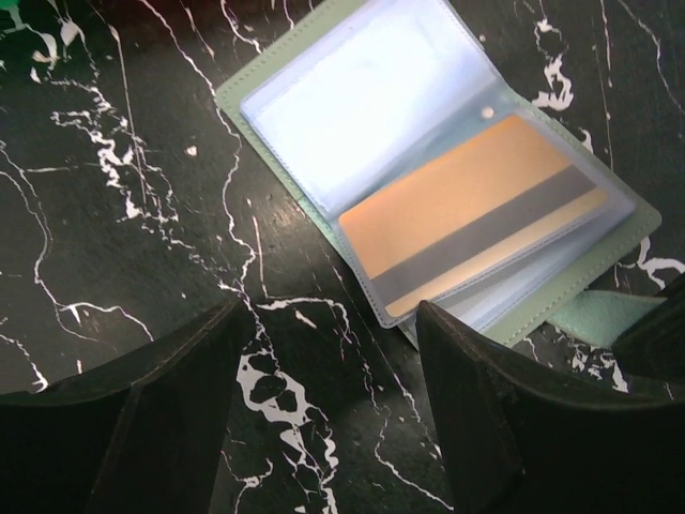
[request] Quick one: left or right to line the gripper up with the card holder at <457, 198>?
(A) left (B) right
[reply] B
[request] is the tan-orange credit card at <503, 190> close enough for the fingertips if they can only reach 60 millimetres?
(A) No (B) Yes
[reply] A
